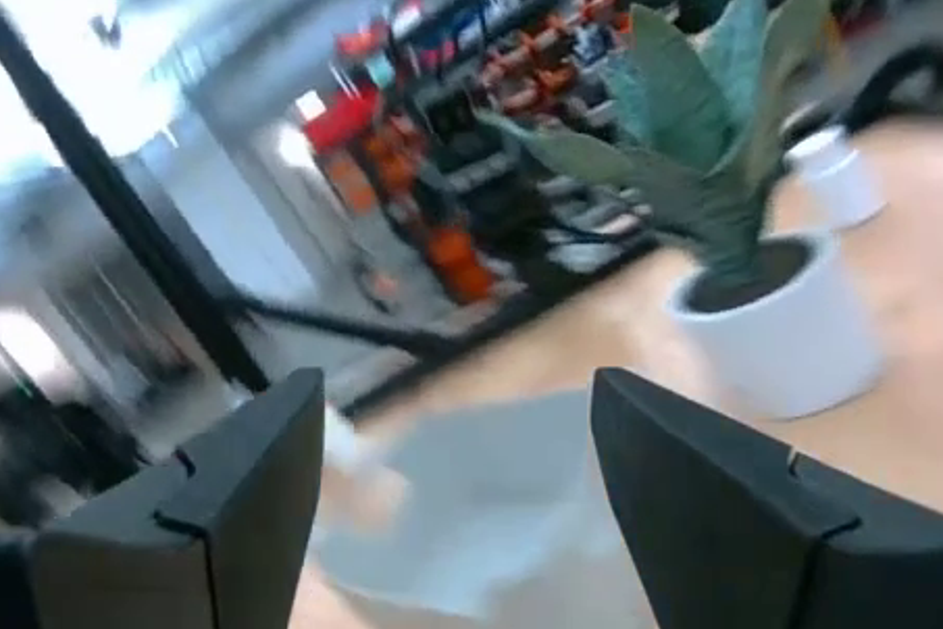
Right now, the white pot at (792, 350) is 335 millimetres from the gripper tips.
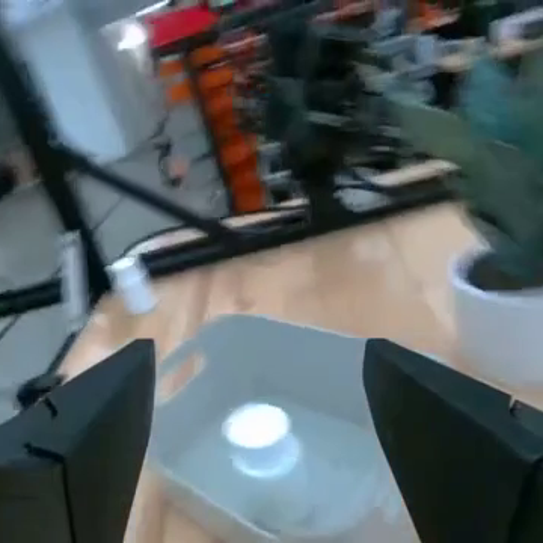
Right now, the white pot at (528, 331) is 301 millimetres from the gripper tips.
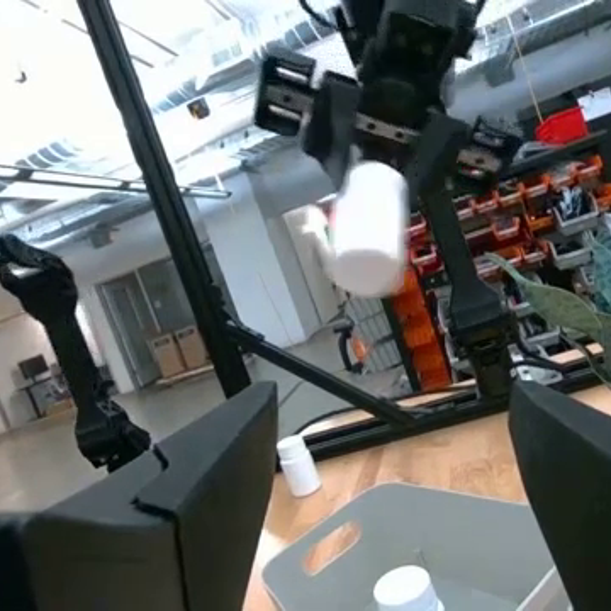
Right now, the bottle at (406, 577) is 278 millimetres from the gripper tips.
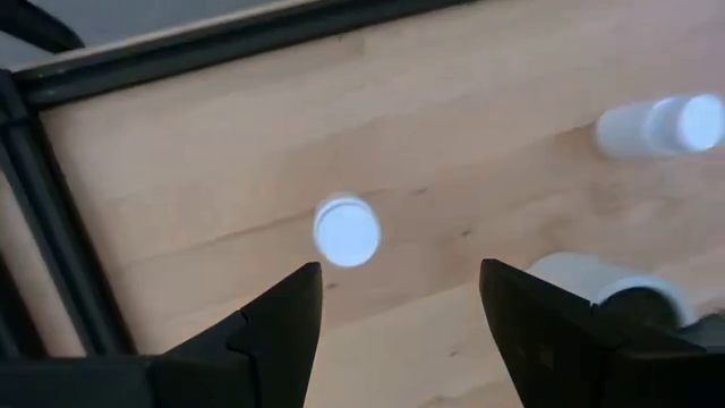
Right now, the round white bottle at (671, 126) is 247 millimetres from the gripper tips.
